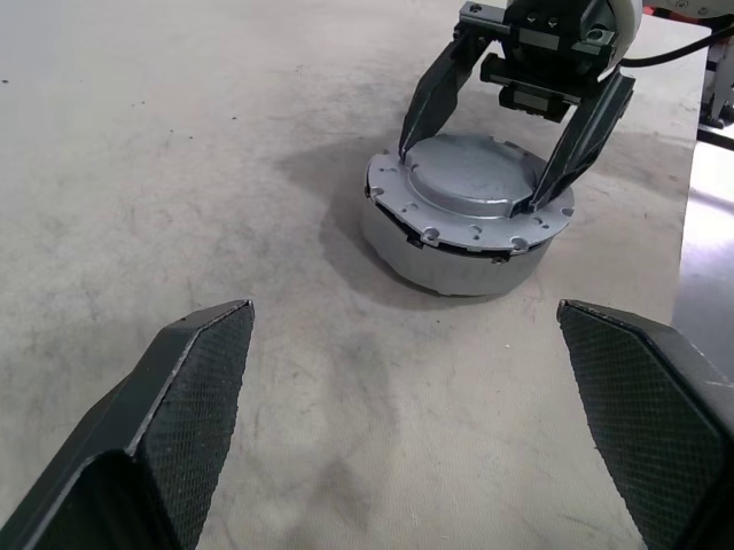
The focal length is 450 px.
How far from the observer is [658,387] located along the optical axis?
6.8cm

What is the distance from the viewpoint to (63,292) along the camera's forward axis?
7.44 inches

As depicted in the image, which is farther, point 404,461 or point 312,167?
point 312,167

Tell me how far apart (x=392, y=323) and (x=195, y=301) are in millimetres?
84

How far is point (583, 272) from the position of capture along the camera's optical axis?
0.22 m

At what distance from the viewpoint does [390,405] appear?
6.67 inches

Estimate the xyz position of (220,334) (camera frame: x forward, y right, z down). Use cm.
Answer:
(8.5, -2.8, 1.1)

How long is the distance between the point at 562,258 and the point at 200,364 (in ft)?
0.66

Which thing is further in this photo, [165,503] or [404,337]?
[404,337]

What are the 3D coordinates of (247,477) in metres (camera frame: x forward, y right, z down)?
(0.147, -0.040, 0.066)

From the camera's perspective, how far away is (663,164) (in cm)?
30.1

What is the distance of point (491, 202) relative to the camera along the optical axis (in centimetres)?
19.3

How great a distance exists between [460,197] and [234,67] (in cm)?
22.9

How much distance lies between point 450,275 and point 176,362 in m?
0.14

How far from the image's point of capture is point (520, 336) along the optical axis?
7.71 inches

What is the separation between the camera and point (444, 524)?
14.4 centimetres

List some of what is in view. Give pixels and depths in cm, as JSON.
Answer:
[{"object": "pale round housing", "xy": [459, 254], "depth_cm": 18.4}, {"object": "round grey metal lid", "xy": [471, 178], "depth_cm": 20.4}]

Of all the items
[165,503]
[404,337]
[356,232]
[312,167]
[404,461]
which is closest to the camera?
[165,503]
